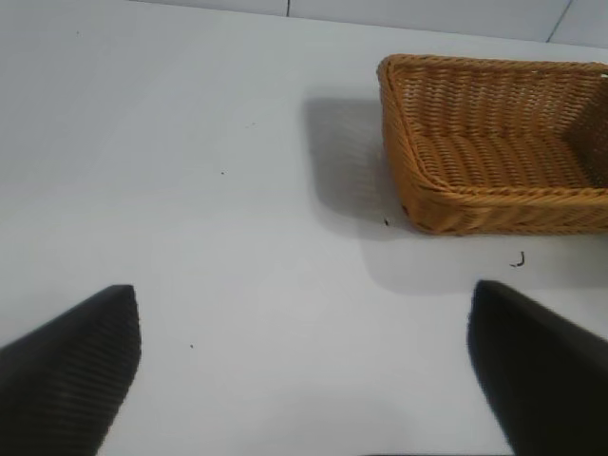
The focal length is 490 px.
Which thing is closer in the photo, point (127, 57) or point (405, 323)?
point (405, 323)

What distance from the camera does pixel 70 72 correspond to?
0.55 metres

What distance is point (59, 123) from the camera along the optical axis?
496 mm

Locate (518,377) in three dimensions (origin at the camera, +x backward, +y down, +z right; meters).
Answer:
(-0.102, 0.034, 0.043)

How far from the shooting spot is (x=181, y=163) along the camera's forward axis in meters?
0.48

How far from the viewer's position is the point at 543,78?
52.0cm

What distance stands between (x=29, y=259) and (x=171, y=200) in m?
0.12

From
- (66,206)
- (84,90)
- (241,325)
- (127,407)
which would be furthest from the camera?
(84,90)

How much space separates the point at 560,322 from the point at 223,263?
1.127ft

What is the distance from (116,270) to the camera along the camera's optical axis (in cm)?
40.0

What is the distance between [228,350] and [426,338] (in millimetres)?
158

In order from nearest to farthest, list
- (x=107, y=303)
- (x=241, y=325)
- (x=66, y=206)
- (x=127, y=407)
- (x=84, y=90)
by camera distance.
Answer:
(x=107, y=303) → (x=127, y=407) → (x=241, y=325) → (x=66, y=206) → (x=84, y=90)

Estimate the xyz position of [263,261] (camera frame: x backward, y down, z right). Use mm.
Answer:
(-424, 40, -40)

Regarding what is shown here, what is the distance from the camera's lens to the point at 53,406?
0.282 feet

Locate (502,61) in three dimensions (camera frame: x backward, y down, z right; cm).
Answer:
(-50.8, -15.8, 19.8)

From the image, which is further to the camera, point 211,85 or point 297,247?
point 211,85

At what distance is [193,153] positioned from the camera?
1.624 feet

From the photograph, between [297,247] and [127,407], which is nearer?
[127,407]

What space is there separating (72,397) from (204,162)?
41.0 centimetres

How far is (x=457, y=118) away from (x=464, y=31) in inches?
9.12

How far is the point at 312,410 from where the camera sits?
0.35m

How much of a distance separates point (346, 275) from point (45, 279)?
24.2 cm

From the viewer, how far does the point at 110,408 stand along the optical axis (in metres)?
0.11
